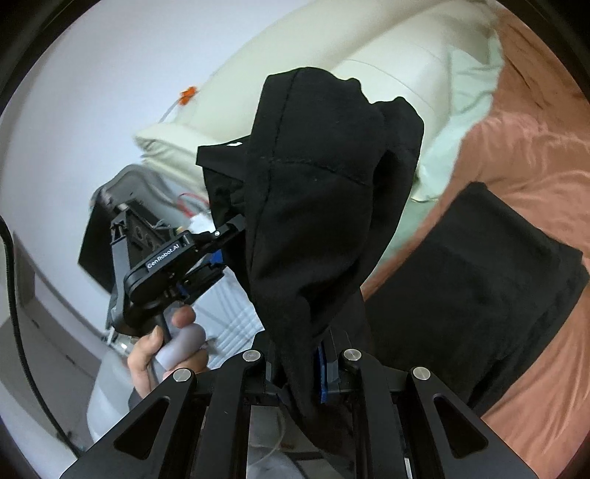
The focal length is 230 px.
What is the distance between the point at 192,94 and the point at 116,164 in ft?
1.164

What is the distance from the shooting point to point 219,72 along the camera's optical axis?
45.4 centimetres

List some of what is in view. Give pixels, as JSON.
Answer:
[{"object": "rust-orange bed cover", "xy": [534, 154]}]

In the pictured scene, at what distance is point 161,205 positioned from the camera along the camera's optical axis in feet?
2.095

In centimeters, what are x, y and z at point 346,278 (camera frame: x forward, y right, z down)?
(8.9, 2.0, 1.0)

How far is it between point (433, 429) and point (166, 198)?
2.542 ft

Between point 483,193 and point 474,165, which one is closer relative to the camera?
point 483,193

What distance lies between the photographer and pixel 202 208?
1.630 ft

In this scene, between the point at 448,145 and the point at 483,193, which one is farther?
the point at 448,145

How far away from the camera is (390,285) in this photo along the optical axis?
30.2 cm

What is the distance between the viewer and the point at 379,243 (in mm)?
92

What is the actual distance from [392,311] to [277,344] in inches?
9.07

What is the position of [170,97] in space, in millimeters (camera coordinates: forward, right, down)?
(527, -411, -513)

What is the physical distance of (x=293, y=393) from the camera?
79 mm

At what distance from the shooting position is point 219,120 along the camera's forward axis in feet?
1.568

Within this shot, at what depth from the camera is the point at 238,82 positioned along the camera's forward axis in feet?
1.493

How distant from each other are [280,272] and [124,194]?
0.809 metres

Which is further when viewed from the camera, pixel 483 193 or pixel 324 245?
pixel 483 193
